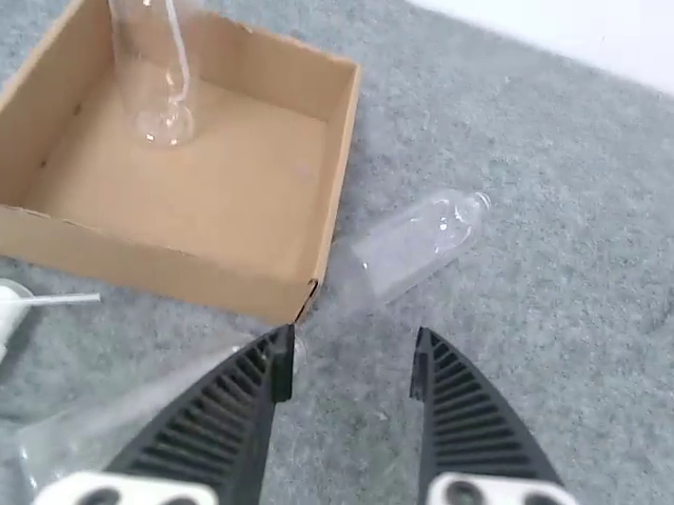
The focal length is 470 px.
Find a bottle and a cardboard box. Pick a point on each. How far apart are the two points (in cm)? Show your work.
Bottle: at (377, 265), depth ~ 27.6 cm
Cardboard box: at (221, 220), depth ~ 27.0 cm
Offset across the image ~ 9.3 cm
Depth offset = 27.6 - 27.0 = 0.6 cm
Distance = sqrt(offset across the image**2 + depth offset**2) = sqrt(9.3**2 + 0.6**2) = 9.3 cm
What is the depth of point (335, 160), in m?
0.265
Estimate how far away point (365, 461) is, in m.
0.225
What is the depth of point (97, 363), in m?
0.213
